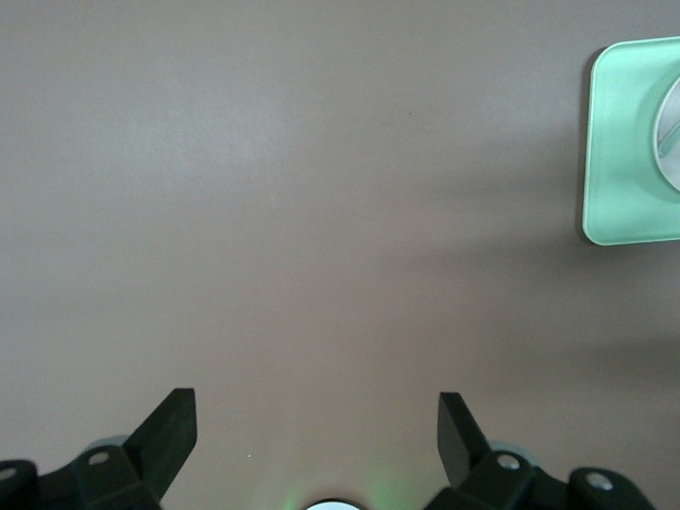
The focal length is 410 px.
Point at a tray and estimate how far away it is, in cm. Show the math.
Pixel: (627, 159)
Endpoints: (630, 41), (630, 243)
Span in pixels = 243 - 41 = 202 px
True span ≈ 26.7 cm
Distance from the camera = focal length × true span / span in pixels = 410 × 26.7 / 202 = 54.2 cm
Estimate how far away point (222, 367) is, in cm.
64.5
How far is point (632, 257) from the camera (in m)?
0.596
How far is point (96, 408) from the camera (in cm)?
66.5
